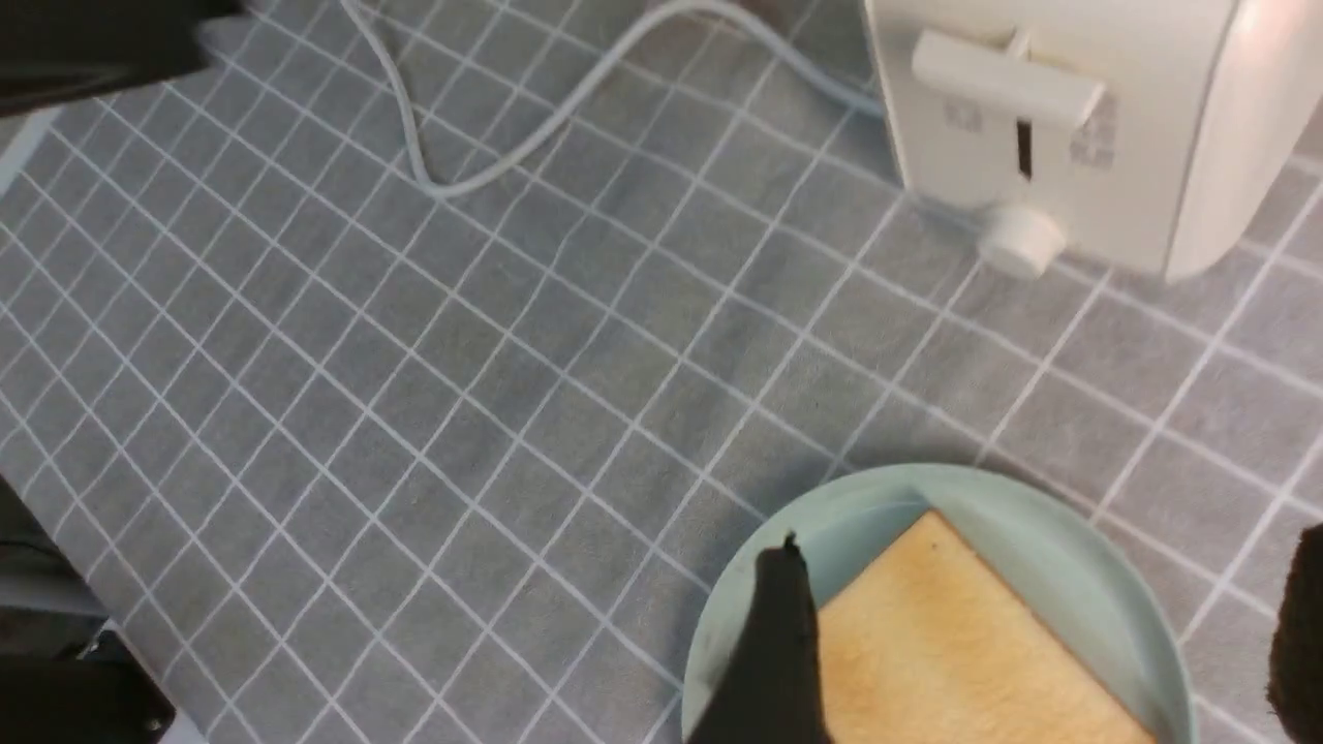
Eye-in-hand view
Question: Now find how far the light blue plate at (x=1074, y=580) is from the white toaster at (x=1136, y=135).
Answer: About 16.7 cm.

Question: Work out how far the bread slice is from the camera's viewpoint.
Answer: Maybe 34.4 cm.

